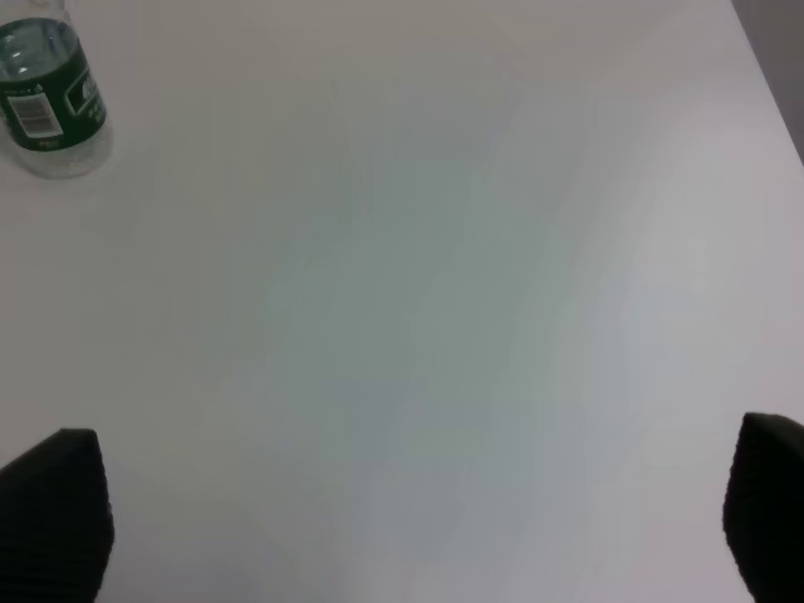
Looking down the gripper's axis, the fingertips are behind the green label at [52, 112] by 29.4 cm.
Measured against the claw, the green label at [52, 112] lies left.
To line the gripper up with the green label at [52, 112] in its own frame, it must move 1.3 cm up.
